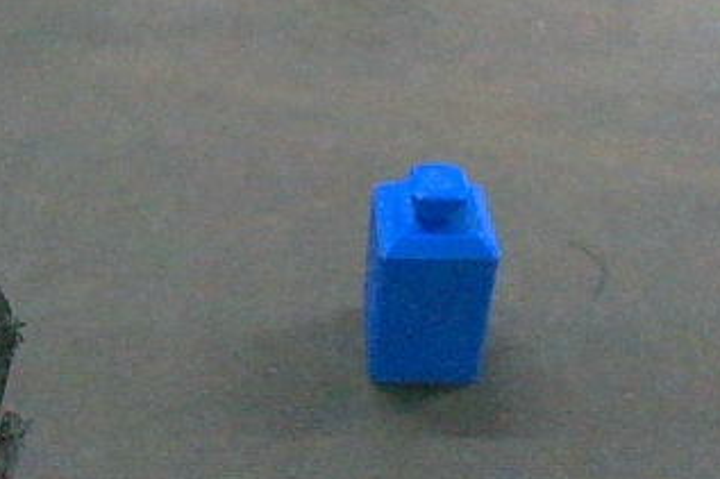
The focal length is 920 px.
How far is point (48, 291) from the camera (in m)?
0.42
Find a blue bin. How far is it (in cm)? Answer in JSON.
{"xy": [432, 232], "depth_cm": 35.0}
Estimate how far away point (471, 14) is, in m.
0.70
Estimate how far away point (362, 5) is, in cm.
70.8
